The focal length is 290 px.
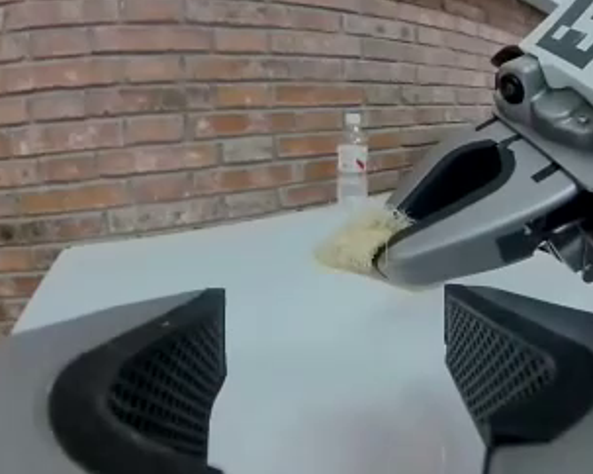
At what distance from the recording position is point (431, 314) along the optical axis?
36.7 cm

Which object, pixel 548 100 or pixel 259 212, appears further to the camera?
pixel 259 212

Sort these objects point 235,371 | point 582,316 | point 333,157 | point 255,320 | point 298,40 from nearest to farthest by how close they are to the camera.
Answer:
point 582,316, point 235,371, point 255,320, point 298,40, point 333,157

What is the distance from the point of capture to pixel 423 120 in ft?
2.48

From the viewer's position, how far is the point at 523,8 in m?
0.75

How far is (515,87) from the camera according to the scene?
11.2 centimetres

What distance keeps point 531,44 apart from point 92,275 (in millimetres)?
633

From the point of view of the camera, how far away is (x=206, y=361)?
0.307 ft

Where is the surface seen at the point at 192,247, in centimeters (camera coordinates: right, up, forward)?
(-19.9, -2.6, 57.7)

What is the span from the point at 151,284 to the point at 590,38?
1.827 ft

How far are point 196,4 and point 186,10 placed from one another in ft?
0.08

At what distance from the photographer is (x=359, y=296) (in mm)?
419

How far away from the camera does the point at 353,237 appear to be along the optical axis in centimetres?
14.9

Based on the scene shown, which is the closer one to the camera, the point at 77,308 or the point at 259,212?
the point at 77,308

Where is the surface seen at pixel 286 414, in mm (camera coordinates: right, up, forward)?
(-12, -166, 275)

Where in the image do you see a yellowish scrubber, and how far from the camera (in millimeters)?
(353, 241), 149 millimeters

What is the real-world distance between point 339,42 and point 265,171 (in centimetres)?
35.7

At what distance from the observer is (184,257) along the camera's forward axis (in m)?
0.54

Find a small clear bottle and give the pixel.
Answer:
(353, 163)
